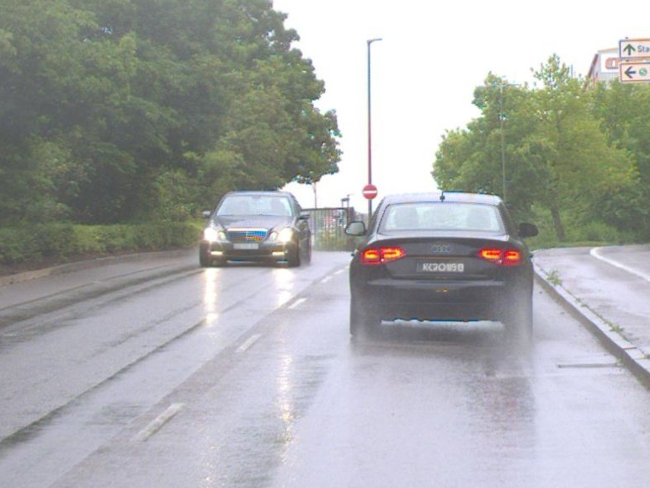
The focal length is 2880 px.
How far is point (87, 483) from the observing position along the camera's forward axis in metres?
14.2

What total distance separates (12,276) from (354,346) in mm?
12939

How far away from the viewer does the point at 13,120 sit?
49.3 m

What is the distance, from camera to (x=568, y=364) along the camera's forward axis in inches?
905

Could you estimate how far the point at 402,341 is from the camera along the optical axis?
26.5 meters

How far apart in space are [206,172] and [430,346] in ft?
160

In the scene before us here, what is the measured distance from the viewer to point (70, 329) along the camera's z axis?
92.4ft

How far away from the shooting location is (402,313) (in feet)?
86.9

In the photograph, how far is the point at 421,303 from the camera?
86.9 feet

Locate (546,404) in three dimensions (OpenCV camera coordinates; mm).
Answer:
(2033, 1461, 26491)

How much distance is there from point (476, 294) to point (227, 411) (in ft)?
26.1

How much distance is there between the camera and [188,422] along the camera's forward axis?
18.1m

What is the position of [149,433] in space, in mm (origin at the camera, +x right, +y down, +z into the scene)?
(-1040, 1118, 17252)

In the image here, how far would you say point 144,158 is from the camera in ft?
195

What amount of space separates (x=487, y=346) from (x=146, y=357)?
353 cm

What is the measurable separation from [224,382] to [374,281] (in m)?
5.67

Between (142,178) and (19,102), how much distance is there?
18.7 m

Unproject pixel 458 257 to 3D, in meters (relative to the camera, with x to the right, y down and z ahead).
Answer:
(1.22, 0.12, 26.44)
